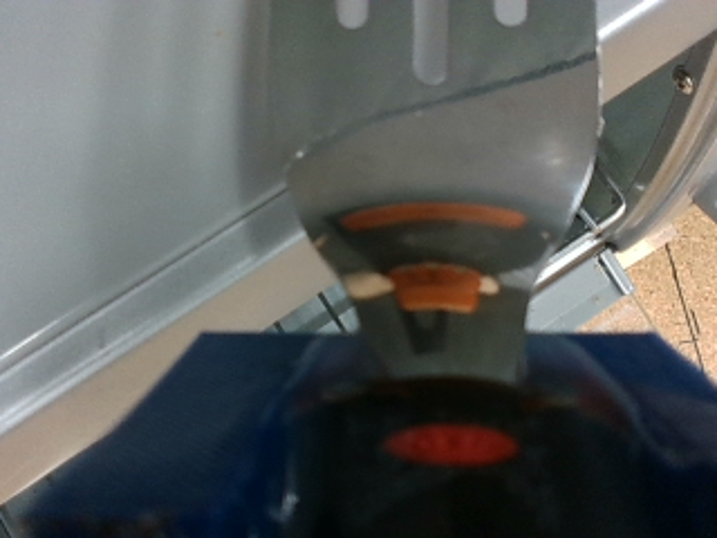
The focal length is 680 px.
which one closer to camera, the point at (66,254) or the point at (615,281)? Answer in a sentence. The point at (66,254) is the nearer one.
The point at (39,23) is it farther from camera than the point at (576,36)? Yes.
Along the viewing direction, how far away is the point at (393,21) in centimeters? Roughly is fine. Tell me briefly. Approximately 11 cm.
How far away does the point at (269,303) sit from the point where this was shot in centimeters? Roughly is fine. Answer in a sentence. The depth is 14 cm.
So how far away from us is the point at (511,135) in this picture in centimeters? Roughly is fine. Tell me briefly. Looks like 10 cm.
